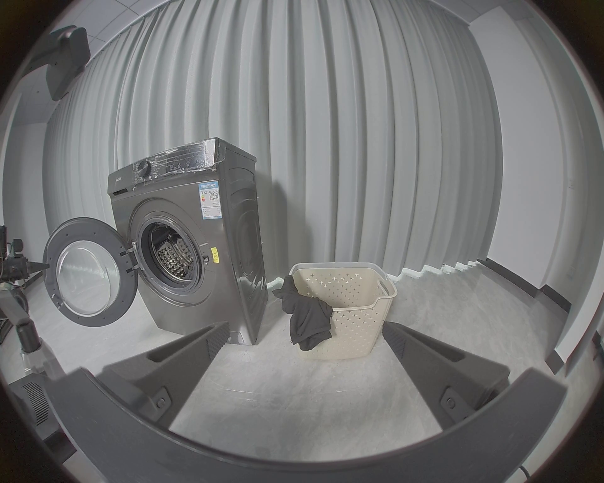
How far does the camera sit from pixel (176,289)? 56.9 cm
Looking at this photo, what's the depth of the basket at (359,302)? 76.4 cm
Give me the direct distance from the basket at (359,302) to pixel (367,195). 68.1 cm
